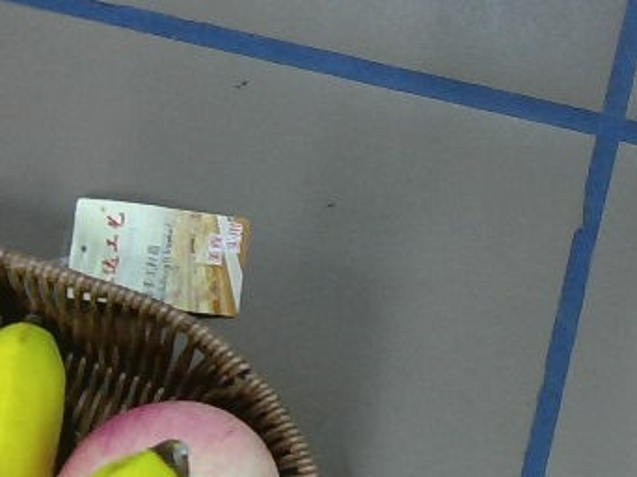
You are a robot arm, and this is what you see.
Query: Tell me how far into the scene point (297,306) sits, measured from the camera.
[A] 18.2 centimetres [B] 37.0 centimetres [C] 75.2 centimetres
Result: B
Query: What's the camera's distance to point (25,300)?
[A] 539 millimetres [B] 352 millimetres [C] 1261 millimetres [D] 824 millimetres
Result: B
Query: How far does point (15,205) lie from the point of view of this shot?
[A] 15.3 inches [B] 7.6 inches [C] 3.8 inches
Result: A
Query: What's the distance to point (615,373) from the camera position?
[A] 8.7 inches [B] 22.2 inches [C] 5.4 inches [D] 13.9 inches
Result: D
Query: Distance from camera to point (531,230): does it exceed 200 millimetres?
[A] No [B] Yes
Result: B
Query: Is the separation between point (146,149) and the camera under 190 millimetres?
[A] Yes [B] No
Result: B
